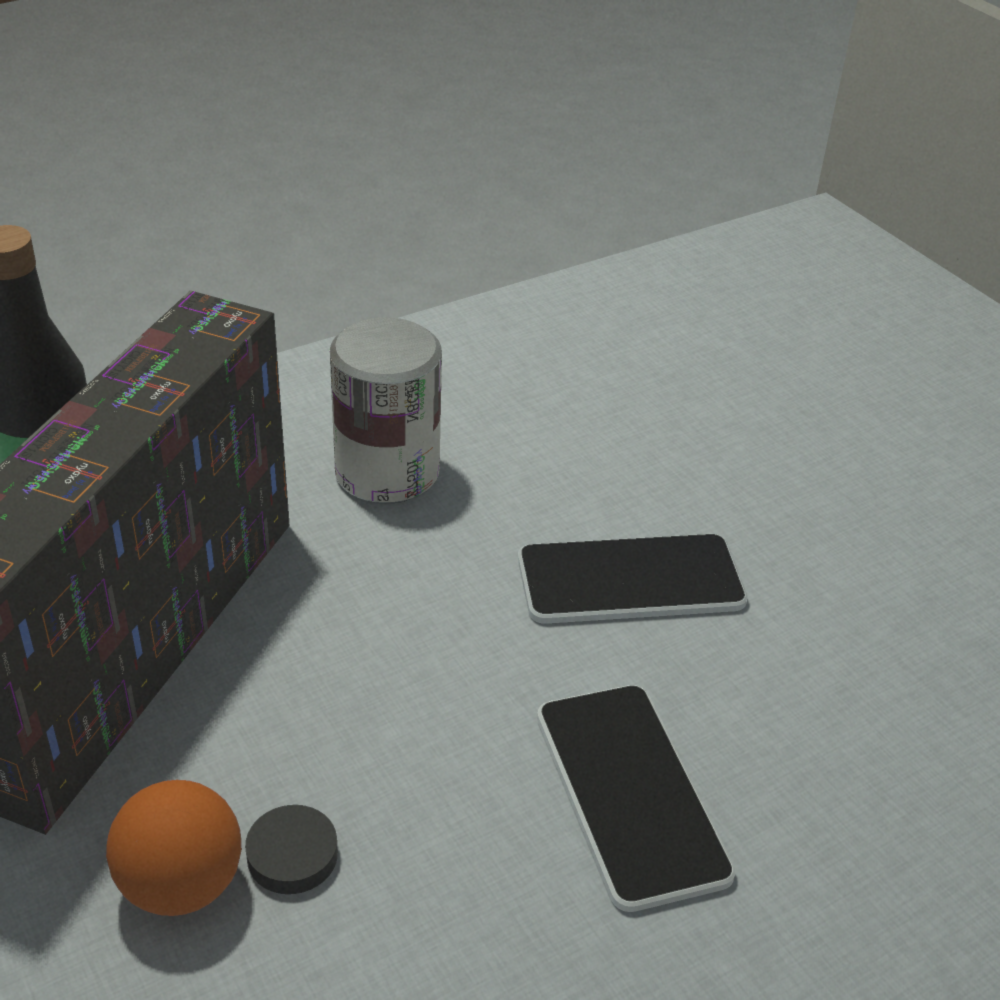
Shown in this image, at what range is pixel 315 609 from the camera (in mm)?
878

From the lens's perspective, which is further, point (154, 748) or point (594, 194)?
point (594, 194)

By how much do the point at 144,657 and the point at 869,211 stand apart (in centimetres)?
82.6

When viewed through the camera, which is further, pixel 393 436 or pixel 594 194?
pixel 594 194

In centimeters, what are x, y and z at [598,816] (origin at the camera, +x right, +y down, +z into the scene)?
(5.4, 17.3, 75.6)

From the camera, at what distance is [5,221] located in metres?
2.682

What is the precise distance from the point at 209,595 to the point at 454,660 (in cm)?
15.6

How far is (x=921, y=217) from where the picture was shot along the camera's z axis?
4.062 feet

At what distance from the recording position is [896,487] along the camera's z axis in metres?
0.996

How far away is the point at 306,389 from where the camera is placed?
3.460ft

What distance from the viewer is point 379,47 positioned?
339.0 cm

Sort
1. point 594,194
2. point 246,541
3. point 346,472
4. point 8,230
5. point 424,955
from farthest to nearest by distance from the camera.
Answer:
1. point 594,194
2. point 346,472
3. point 246,541
4. point 8,230
5. point 424,955

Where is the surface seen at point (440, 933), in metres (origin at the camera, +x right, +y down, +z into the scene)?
(-0.030, 0.222, 0.706)

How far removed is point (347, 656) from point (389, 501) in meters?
0.142

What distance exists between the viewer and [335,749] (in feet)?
2.603

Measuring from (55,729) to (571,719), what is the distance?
28.7 centimetres

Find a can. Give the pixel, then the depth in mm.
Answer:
[386,409], 900 mm

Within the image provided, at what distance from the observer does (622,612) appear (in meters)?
0.878
